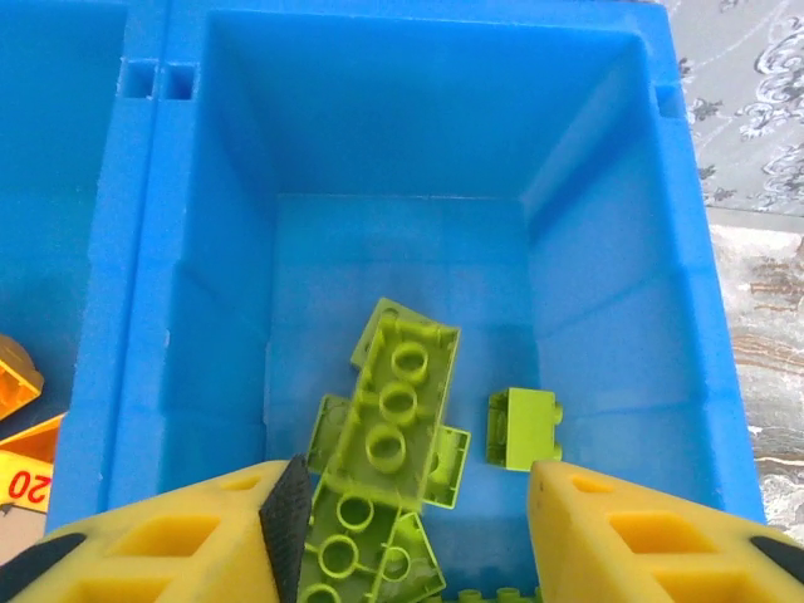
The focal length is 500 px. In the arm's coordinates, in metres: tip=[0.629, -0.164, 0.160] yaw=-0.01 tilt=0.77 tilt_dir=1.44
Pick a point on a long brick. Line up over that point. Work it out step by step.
Long brick: pixel (400, 400)
Where the gripper would land: (389, 476)
Gap right in the image ~ 0.004 m
Gap up in the image ~ 0.026 m
Image right, in the arm's axes = (cos(yaw), sin(yaw)) = (cos(-0.01), sin(-0.01)) = (1.000, -0.010)
Image up, in the arm's axes = (-sin(yaw), cos(yaw)) = (0.010, 1.000)
Move = gap right * image right + gap up * image up = 0.004 * (1.000, -0.010) + 0.026 * (0.010, 1.000) = (0.004, 0.026) m
Target = tip + move = (0.629, -0.164) + (0.004, 0.026) = (0.633, -0.138) m
Distance to move = sqrt(0.004**2 + 0.026**2) = 0.026 m
Lined up already (within 0.02 m)? 0.026 >= 0.02, so no
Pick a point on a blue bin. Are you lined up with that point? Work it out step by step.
Blue bin: pixel (138, 314)
Where the gripper would land: (389, 476)
Gap right in the image ~ -0.063 m
Gap up in the image ~ 0.037 m
Image right, in the arm's axes = (cos(yaw), sin(yaw)) = (cos(-0.01), sin(-0.01)) = (1.000, -0.010)
Image up, in the arm's axes = (-sin(yaw), cos(yaw)) = (0.010, 1.000)
Move = gap right * image right + gap up * image up = -0.063 * (1.000, -0.010) + 0.037 * (0.010, 1.000) = (-0.063, 0.038) m
Target = tip + move = (0.629, -0.164) + (-0.063, 0.038) = (0.566, -0.126) m
Distance to move = sqrt((-0.063)**2 + 0.038**2) = 0.074 m
Lined up (within 0.02 m)? 0.074 >= 0.02, so no
